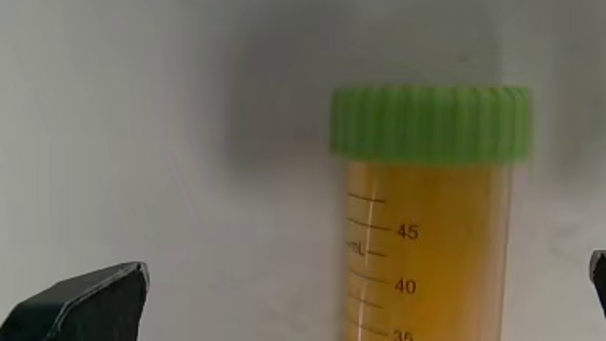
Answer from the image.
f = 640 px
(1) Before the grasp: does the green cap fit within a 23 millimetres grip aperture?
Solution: Yes
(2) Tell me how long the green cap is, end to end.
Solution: Along its longest axis, the green cap measures 34 millimetres.
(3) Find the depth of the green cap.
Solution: The range from the camera to the green cap is 101 millimetres.
